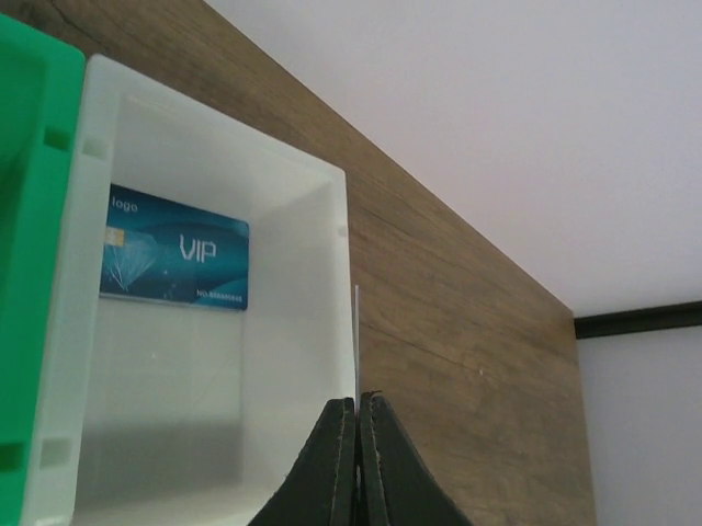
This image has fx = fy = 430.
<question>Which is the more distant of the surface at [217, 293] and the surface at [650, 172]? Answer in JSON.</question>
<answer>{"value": "surface at [650, 172]"}</answer>
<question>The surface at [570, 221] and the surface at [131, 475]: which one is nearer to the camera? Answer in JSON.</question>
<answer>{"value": "surface at [131, 475]"}</answer>
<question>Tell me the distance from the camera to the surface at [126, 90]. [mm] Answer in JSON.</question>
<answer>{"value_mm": 149}</answer>
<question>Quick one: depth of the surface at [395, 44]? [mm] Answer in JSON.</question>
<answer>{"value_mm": 306}</answer>
